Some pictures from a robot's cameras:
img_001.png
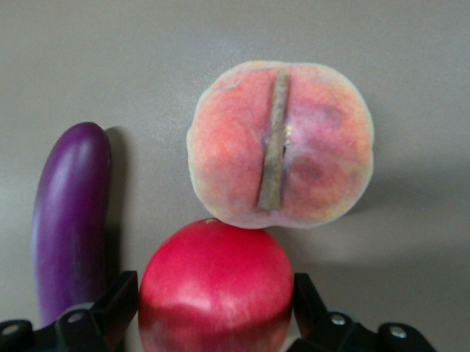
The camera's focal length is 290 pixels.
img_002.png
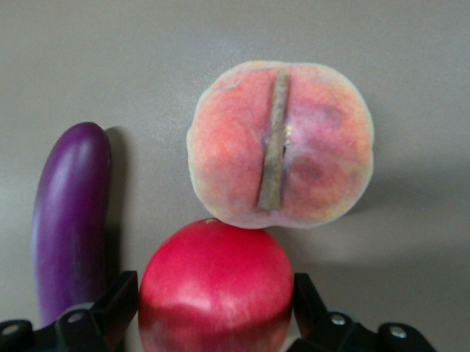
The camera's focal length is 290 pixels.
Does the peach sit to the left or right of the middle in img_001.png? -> Right.
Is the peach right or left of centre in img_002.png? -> Right.
